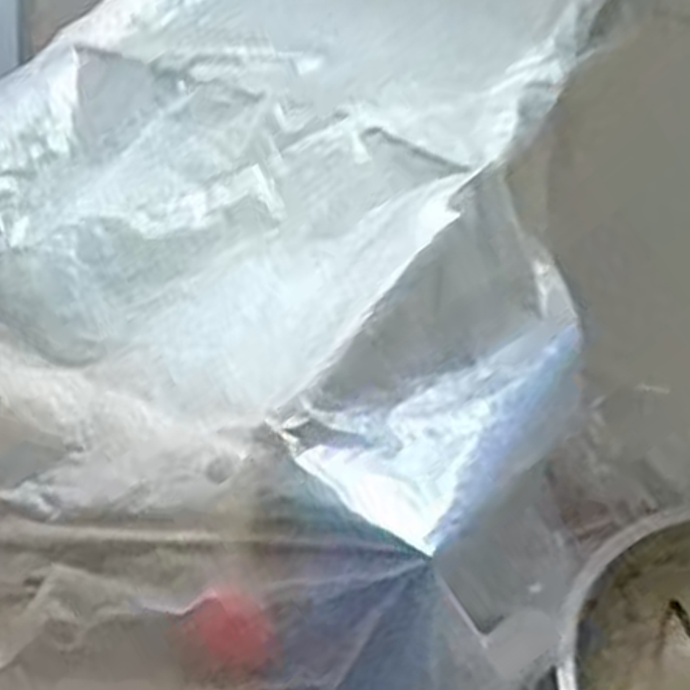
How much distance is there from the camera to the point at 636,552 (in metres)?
0.737

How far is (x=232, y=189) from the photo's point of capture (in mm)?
559

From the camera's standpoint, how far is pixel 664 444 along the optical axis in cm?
83.4

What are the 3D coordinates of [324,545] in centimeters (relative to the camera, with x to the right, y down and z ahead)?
(-0.7, 7.4, 45.0)

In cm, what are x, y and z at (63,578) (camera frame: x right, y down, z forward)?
(-11.2, 9.3, 47.8)

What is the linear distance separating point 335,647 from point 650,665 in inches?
13.45

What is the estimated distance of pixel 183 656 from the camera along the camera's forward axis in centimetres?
45.6

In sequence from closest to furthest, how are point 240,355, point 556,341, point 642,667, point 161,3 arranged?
point 240,355
point 556,341
point 161,3
point 642,667

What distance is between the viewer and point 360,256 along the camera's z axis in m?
0.518

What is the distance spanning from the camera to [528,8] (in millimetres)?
639

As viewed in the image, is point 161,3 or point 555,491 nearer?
point 161,3

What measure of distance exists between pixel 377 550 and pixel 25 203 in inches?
9.14

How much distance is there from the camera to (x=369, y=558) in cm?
44.1

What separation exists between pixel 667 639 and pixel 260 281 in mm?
366

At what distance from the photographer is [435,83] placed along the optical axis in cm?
59.3

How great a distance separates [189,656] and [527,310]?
21.7cm

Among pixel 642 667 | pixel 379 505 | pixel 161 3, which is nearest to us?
pixel 379 505

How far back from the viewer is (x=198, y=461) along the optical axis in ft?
1.535

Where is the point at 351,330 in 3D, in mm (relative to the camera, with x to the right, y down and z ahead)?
(2, -5, 490)

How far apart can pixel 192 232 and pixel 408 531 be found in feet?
0.596

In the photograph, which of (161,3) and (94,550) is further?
(161,3)

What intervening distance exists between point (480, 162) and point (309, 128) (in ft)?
0.276

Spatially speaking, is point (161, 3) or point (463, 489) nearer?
point (463, 489)
